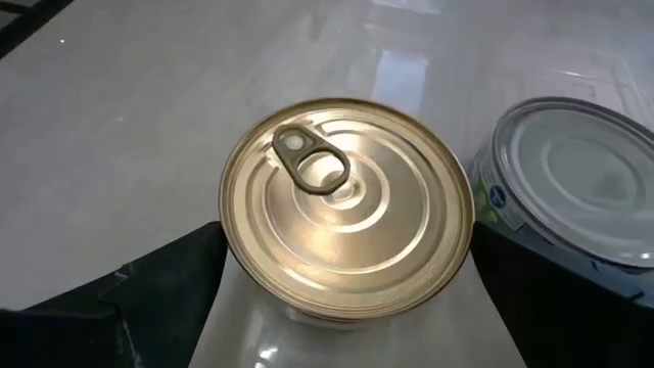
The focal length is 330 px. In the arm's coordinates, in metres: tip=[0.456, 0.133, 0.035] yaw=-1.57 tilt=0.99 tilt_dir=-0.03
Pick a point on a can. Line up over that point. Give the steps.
Can: pixel (345, 204)
Spot straight below the gripper: (356, 239)
Gap right in the image ≈ -0.005 m
Gap up in the image ≈ 0.006 m
Image right, in the arm's axes = (cos(yaw), sin(yaw)) = (cos(-1.57), sin(-1.57)) = (0.001, -1.000)
Image up, in the arm's axes = (-sin(yaw), cos(yaw)) = (1.000, 0.001)
Move = gap right × image right + gap up × image up = -0.005 × (0.001, -1.000) + 0.006 × (1.000, 0.001) = (0.006, 0.005) m
Goal = tip + move = (0.456, 0.133) + (0.006, 0.005) = (0.462, 0.138) m
Length of the move = √(0.006² + 0.005²) = 0.008 m
Lined up before the move (within 0.02 m)? 0.008 < 0.02, so yes
